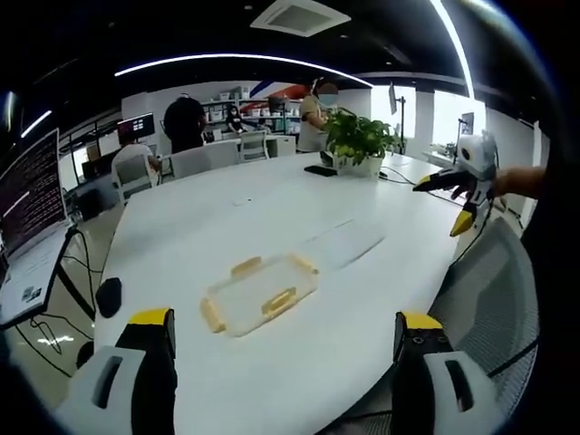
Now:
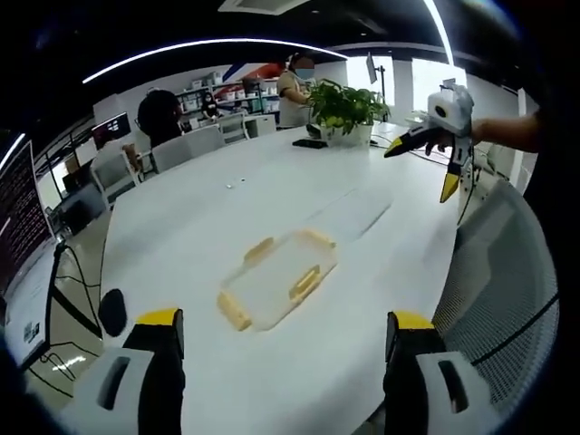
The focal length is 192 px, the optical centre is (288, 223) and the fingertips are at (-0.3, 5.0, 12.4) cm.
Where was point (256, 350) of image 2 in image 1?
[225, 352]
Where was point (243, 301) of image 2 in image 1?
[223, 308]
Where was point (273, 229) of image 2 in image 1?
[267, 248]
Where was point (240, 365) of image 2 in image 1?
[208, 362]
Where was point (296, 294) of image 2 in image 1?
[269, 310]
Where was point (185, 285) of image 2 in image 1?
[177, 286]
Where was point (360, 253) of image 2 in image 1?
[340, 282]
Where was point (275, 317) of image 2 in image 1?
[248, 327]
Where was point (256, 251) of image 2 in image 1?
[243, 267]
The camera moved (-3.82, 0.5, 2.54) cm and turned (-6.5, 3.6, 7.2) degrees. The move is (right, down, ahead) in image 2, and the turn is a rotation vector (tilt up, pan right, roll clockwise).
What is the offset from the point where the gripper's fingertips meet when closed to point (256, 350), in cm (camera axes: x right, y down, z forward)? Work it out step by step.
Same point in image 1: (225, 352)
Lens distortion: too large to triangulate
Estimated depth ≈ 19.2 cm
Right of the camera ≈ -3.7 cm
Down from the camera ≈ 15.1 cm
Offset = (right, down, depth) − fingertips = (-3.7, 15.1, 19.2) − (-0.3, 5.0, 12.4) = (-3.4, 10.1, 6.8) cm
Would closing now pinch that exact spot? no
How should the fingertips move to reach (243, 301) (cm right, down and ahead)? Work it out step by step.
Same point in image 1: (223, 308)
Lens distortion: too large to triangulate
Estimated depth ≈ 25.0 cm
Right of the camera ≈ -6.3 cm
Down from the camera ≈ 10.9 cm
Offset = (right, down, depth) − fingertips = (-6.3, 10.9, 25.0) − (-0.3, 5.0, 12.4) = (-6.0, 5.9, 12.6) cm
Would closing now pinch that exact spot? no
